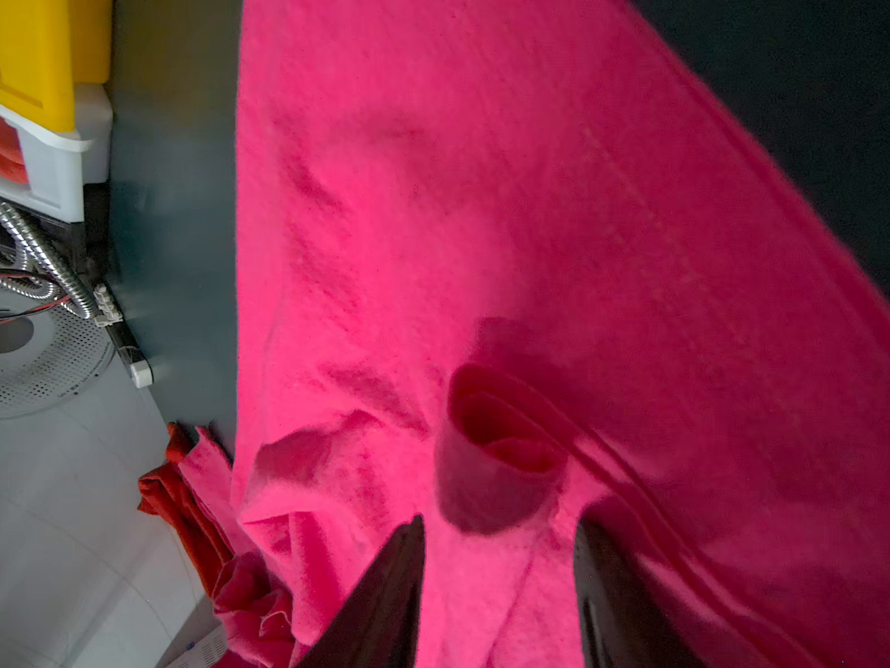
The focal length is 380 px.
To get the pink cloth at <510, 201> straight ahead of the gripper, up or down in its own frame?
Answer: Up
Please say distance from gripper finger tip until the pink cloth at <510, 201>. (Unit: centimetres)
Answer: About 7.9 centimetres
